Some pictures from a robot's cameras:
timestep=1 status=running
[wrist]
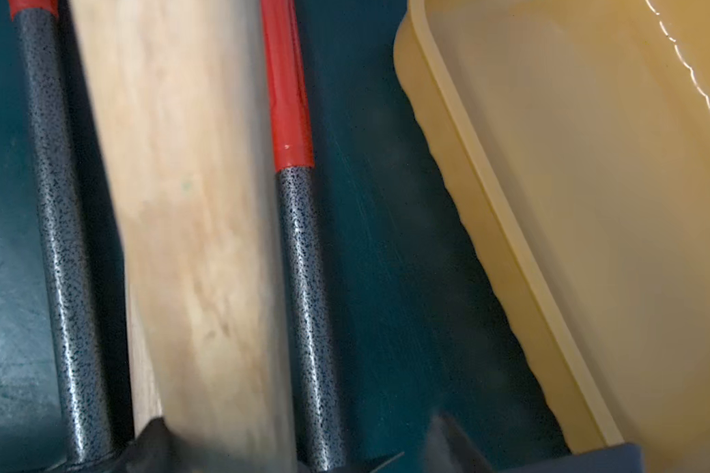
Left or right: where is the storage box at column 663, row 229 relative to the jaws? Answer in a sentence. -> Relative to my fingers, the storage box at column 663, row 229 is on my right.
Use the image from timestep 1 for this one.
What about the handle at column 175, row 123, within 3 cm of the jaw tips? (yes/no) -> No.
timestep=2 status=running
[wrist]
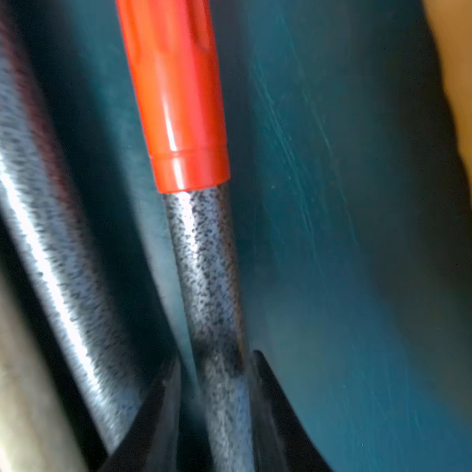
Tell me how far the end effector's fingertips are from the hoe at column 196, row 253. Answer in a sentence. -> The Euclidean distance from the gripper fingertips to the hoe at column 196, row 253 is 4.5 cm.
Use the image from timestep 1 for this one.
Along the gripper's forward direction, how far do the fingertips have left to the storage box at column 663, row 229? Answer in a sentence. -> Along where the gripper points, the separation between its tips and the storage box at column 663, row 229 is 21.4 cm.
